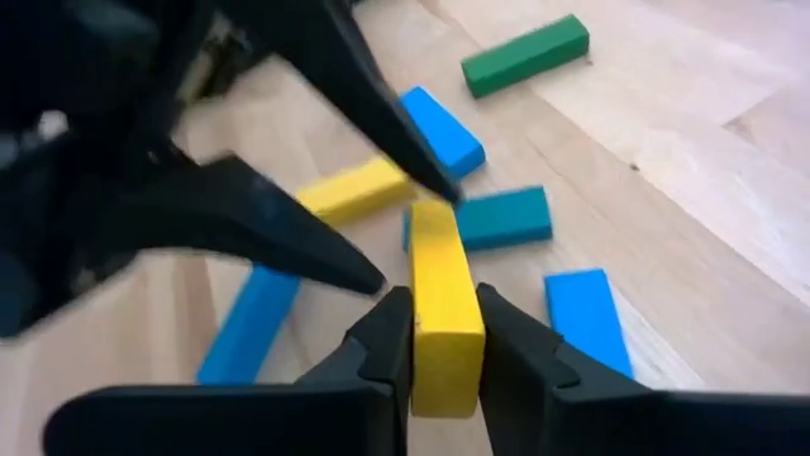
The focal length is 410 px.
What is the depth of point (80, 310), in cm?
28.7
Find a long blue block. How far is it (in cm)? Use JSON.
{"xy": [504, 219], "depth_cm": 19.6}
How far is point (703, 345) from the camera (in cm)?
15.5
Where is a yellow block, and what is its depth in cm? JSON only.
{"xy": [448, 323], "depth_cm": 8.3}
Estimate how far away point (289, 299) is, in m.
0.223
